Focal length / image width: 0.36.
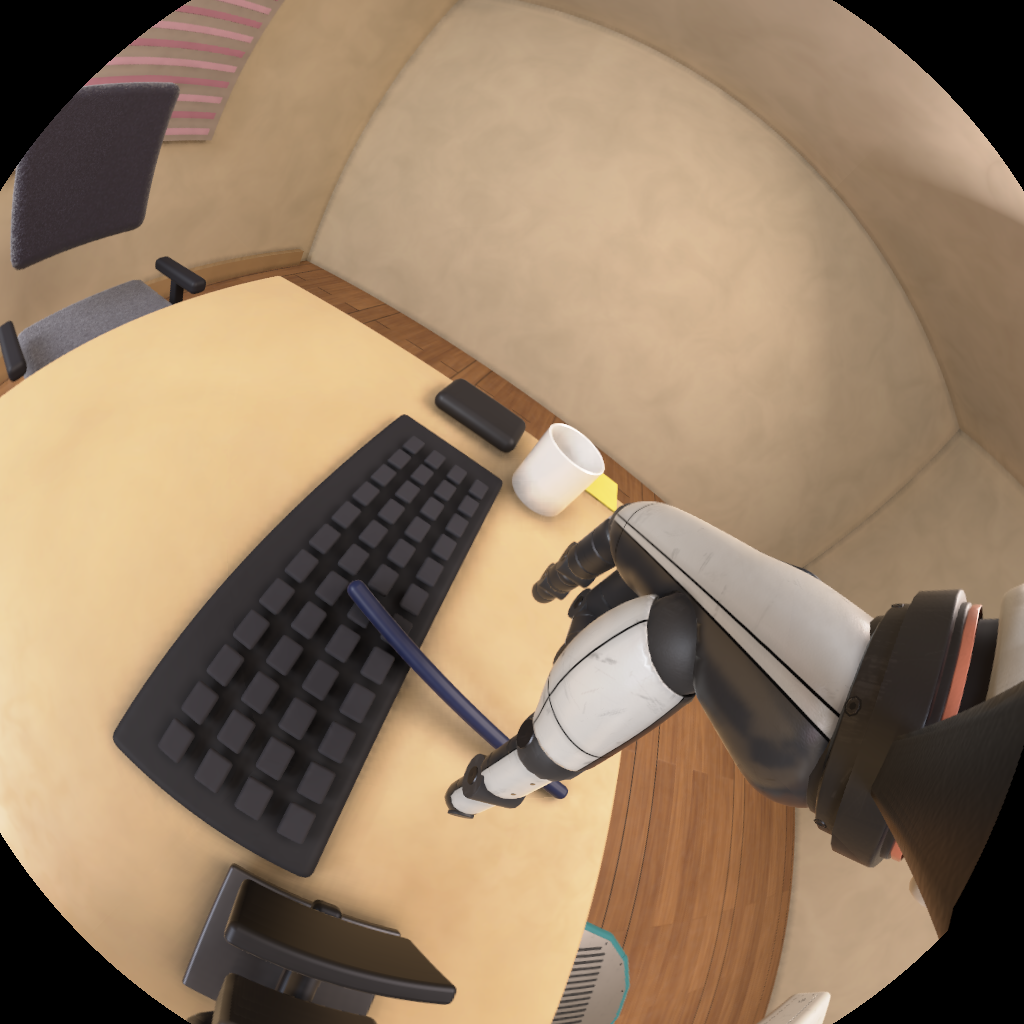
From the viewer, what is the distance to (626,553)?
137 millimetres

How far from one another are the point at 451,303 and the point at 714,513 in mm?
2562

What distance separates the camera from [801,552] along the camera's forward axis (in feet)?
8.492

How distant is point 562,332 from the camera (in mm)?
2171

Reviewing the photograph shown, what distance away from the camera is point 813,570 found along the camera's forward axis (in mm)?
2531

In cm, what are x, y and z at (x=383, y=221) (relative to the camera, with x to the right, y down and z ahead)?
(-91.3, -206.5, 189.8)

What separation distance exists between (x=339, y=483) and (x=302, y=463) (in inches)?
2.18

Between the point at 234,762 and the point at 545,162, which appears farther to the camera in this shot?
the point at 545,162

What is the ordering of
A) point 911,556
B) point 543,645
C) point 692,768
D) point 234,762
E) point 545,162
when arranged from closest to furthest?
point 234,762 < point 543,645 < point 692,768 < point 545,162 < point 911,556

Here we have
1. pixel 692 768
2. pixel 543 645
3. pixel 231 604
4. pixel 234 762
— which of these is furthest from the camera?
pixel 692 768

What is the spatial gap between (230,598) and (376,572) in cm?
12.2

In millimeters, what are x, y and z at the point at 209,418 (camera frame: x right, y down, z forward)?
(-323, -100, 286)

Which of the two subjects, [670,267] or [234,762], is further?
[670,267]

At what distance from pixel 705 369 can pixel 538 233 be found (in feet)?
4.533

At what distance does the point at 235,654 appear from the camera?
0.179m

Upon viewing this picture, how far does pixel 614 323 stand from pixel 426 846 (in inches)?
96.91

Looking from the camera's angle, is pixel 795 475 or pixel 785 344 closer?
pixel 785 344

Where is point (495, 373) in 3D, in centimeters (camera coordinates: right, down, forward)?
(-11.7, -98.2, 245.6)

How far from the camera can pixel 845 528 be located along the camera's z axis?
2.300 m

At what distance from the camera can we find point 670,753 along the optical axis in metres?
1.241

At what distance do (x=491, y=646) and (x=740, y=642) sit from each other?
28.5 cm

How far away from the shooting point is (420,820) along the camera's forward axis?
195mm

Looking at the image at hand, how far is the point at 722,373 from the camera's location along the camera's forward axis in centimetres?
201.3
